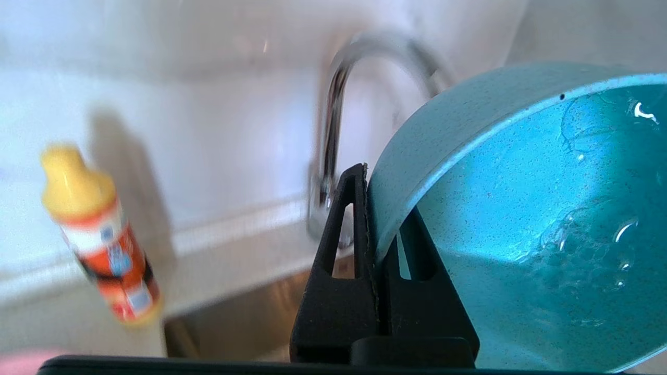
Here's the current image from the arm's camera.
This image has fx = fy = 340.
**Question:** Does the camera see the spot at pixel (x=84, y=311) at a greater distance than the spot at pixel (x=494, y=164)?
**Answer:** yep

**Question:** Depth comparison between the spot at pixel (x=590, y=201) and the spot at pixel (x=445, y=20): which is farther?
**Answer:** the spot at pixel (x=445, y=20)

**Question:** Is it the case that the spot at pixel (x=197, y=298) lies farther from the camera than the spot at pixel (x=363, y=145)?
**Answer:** nope

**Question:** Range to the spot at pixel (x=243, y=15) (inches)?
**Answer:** 15.8 in

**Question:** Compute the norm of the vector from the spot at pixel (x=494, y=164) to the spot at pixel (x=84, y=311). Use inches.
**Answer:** 20.7 in

